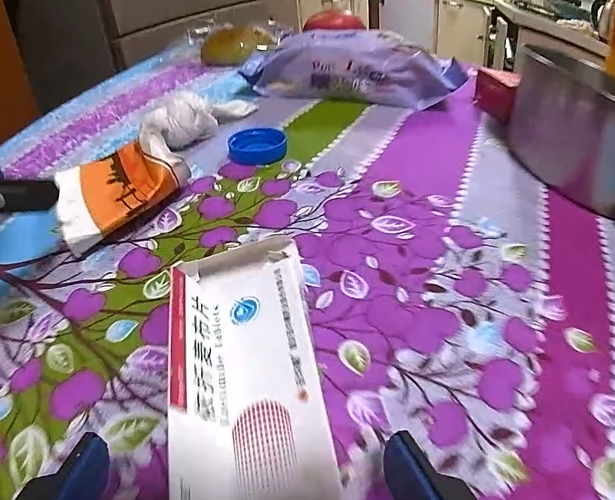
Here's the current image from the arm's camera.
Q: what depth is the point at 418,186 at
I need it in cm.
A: Roughly 24.6 cm.
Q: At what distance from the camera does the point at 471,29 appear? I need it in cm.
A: Roughly 229.3 cm.
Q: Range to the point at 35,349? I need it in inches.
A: The depth is 6.1 in.
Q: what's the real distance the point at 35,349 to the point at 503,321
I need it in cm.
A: I'd say 21.9 cm.
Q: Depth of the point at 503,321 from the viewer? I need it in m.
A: Estimated at 0.168 m.
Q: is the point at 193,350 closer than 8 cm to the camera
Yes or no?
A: No.
